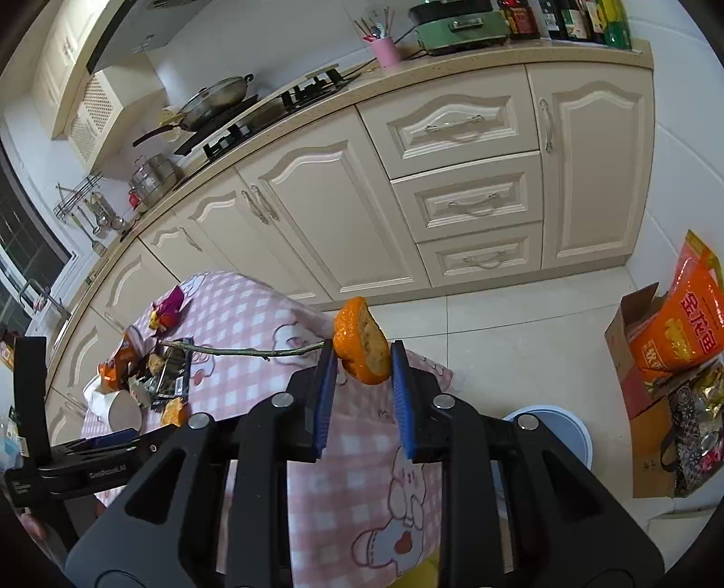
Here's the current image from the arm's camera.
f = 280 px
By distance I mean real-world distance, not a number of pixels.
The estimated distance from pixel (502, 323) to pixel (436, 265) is 12.1in.
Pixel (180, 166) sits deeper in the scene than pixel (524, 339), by 21.5in.
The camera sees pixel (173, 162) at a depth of 51.3in.
